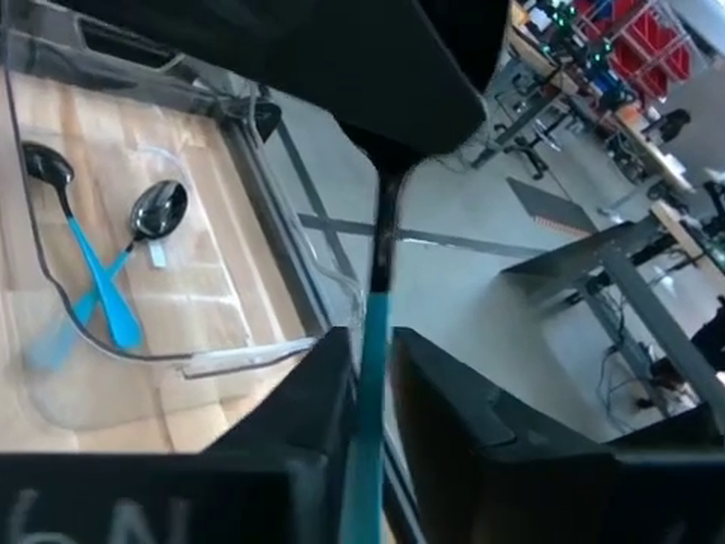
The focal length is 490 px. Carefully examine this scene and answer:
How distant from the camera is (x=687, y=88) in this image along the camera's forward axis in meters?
5.027

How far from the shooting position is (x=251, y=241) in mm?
425

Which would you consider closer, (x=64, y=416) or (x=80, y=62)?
(x=64, y=416)

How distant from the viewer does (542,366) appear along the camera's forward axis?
2525 mm

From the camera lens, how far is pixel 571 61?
10.218 ft

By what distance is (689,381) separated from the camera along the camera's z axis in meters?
2.180

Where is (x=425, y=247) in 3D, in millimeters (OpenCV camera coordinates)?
(308, -126, 2478)

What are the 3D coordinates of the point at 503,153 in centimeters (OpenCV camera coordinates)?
(121.5, -102.9, 431.6)

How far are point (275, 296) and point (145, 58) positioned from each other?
25.5 centimetres

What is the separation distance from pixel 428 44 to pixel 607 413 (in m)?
2.971

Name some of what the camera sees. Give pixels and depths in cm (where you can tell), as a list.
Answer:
- teal handle (370,355): 9.6 cm
- clear tray (82,380)

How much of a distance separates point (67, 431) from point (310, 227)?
1731 millimetres

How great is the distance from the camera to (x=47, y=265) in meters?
0.293

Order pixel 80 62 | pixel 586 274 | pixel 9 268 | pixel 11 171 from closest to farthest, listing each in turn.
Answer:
pixel 9 268
pixel 11 171
pixel 80 62
pixel 586 274

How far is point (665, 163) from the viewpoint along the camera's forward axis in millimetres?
4829

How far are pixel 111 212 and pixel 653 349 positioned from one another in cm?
325.1

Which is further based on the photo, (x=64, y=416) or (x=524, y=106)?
(x=524, y=106)

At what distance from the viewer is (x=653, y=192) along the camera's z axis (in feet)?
18.166
